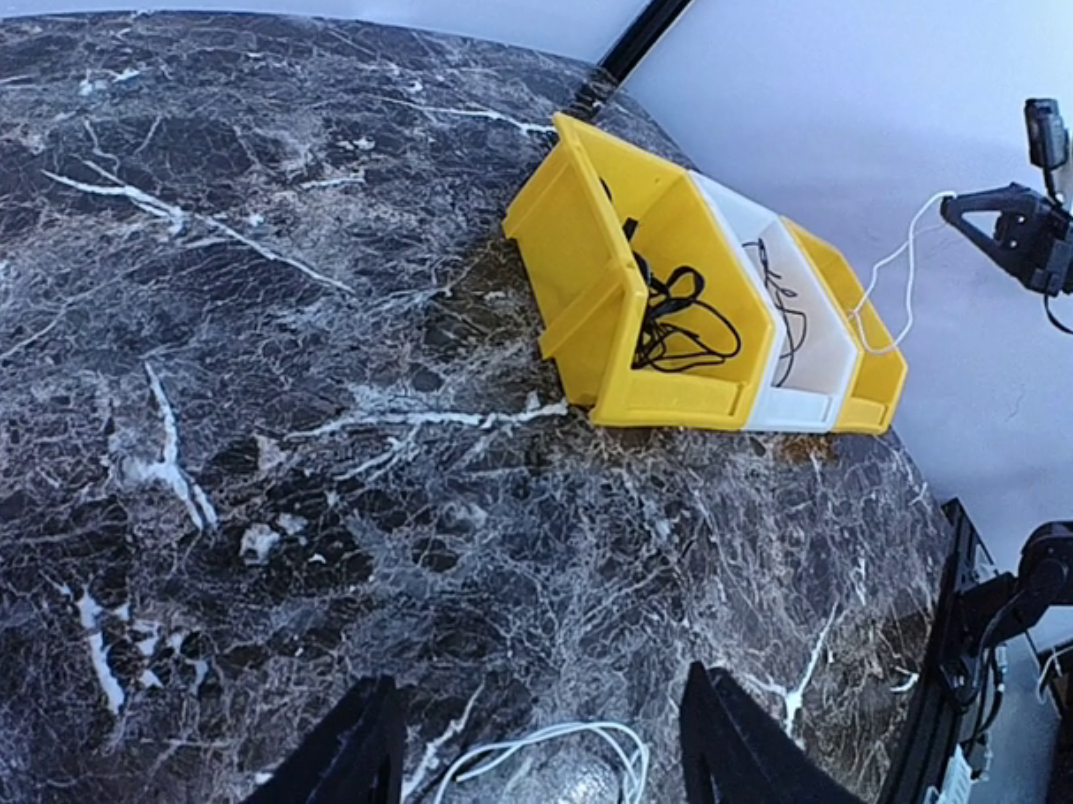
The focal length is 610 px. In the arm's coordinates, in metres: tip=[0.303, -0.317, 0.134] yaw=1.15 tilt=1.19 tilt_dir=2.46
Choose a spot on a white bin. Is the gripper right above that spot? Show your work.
White bin: pixel (805, 405)
Spot straight below the gripper: (345, 743)
Gap right in the image ≈ 0.266 m
Gap up in the image ≈ 0.218 m
Image right, in the arm's axes = (cos(yaw), sin(yaw)) = (cos(1.15), sin(1.15)) = (0.408, 0.913)
Image up, in the arm's axes = (-sin(yaw), cos(yaw)) = (-0.913, 0.408)
Move = gap right * image right + gap up * image up = 0.266 * (0.408, 0.913) + 0.218 * (-0.913, 0.408) = (-0.091, 0.332) m
New position = tip + move = (0.303, -0.317) + (-0.091, 0.332) = (0.212, 0.015) m
Length of the move = sqrt((-0.091)^2 + 0.332^2) = 0.344 m
Lined up (within 0.02 m)? 0.344 >= 0.02, so no
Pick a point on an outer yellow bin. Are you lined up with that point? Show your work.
Outer yellow bin: pixel (566, 221)
Spot straight below the gripper: (345, 743)
Gap right in the image ≈ 0.064 m
Gap up in the image ≈ 0.260 m
Image right, in the arm's axes = (cos(yaw), sin(yaw)) = (cos(1.15), sin(1.15)) = (0.408, 0.913)
Image up, in the arm's axes = (-sin(yaw), cos(yaw)) = (-0.913, 0.408)
Move = gap right * image right + gap up * image up = 0.064 * (0.408, 0.913) + 0.260 * (-0.913, 0.408) = (-0.211, 0.165) m
New position = tip + move = (0.303, -0.317) + (-0.211, 0.165) = (0.092, -0.152) m
Length of the move = sqrt((-0.211)^2 + 0.165^2) = 0.268 m
Lined up (within 0.02 m)? 0.268 >= 0.02, so no
